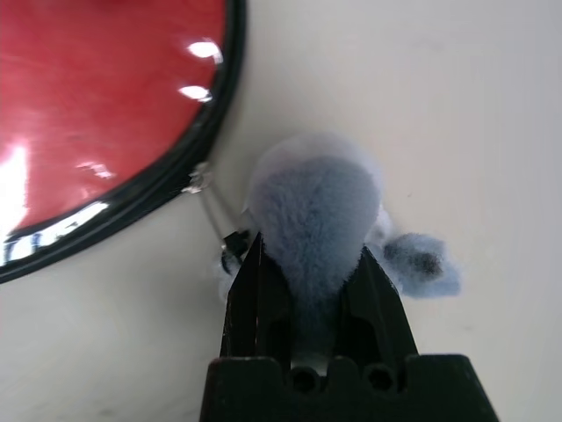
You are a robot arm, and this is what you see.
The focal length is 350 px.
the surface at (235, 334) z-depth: 8.3 cm
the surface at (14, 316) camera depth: 12.3 cm
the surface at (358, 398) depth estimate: 6.1 cm
